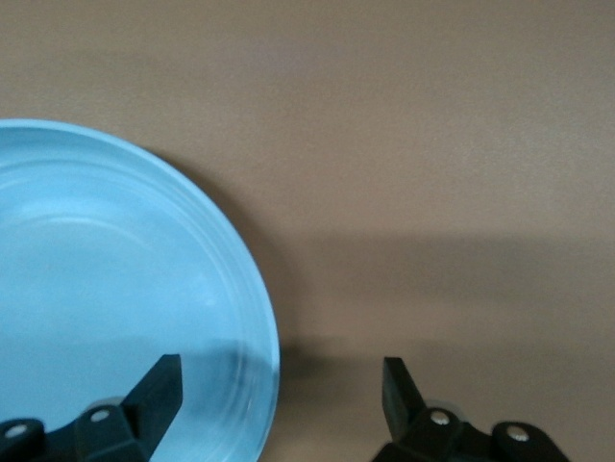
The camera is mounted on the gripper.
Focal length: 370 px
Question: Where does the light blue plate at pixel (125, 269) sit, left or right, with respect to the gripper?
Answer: I'd say left.

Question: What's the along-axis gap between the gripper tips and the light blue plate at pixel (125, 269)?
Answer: Around 0.010 metres forward.

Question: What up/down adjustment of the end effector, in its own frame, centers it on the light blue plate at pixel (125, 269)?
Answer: It's 0.042 metres up in the gripper's frame.

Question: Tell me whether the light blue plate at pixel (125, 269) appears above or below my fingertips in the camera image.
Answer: In the camera image, the light blue plate at pixel (125, 269) is above the fingertips.

